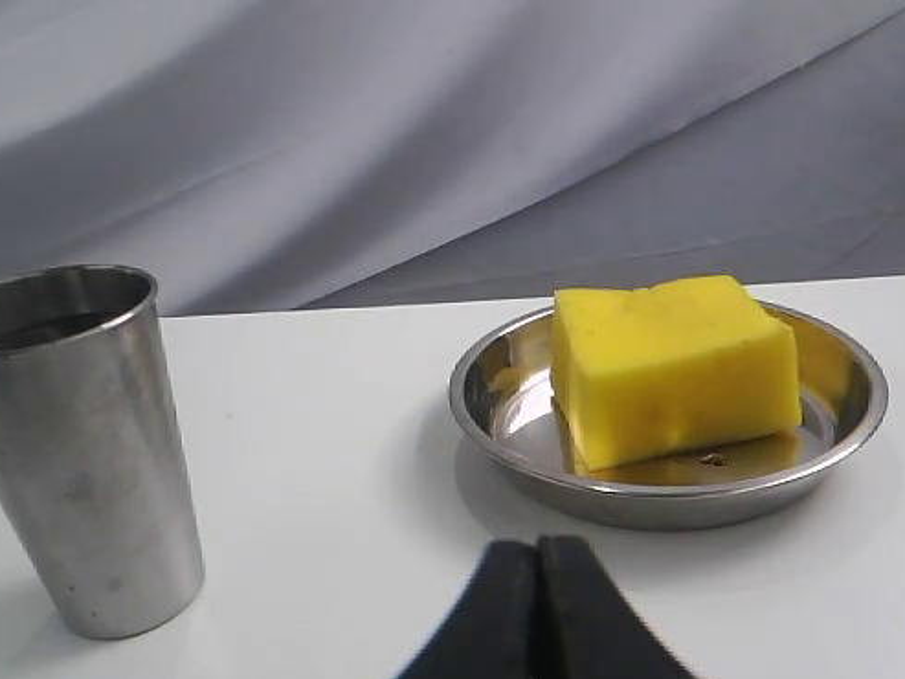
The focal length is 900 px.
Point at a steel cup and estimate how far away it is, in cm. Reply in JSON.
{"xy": [78, 441], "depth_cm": 34.1}
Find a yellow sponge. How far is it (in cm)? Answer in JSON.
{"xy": [676, 367], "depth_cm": 44.9}
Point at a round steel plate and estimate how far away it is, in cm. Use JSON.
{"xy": [847, 424], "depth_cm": 45.9}
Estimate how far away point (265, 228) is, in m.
1.05
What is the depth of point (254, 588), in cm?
41.4
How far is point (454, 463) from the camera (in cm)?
49.2
